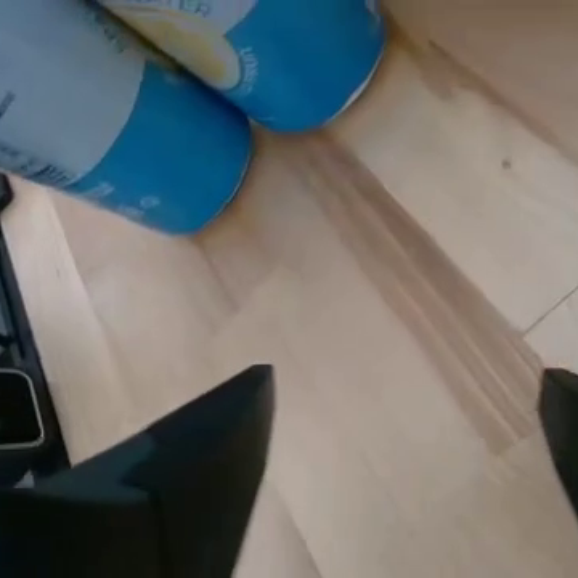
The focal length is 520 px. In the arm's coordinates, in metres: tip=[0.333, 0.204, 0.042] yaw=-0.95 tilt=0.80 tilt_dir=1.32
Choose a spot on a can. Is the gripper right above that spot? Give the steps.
Can: at (284, 53)
Going straight down, the gripper lands at: (484, 389)
Gap right in the picture ≈ -0.045 m
Gap up in the picture ≈ 0.102 m
Picture right, in the arm's axes = (cos(yaw), sin(yaw)) = (cos(-0.95), sin(-0.95)) = (0.582, -0.813)
Picture up, in the arm's axes = (-sin(yaw), cos(yaw)) = (0.813, 0.582)
Move = gap right × picture right + gap up × picture up = -0.045 × (0.582, -0.813) + 0.102 × (0.813, 0.582) = (0.057, 0.096) m
Target = tip + move = (0.333, 0.204) + (0.057, 0.096) = (0.390, 0.300) m
Distance to move = √(0.057² + 0.096²) = 0.112 m
Lined up (within 0.02 m)? 0.112 ≥ 0.02, so no
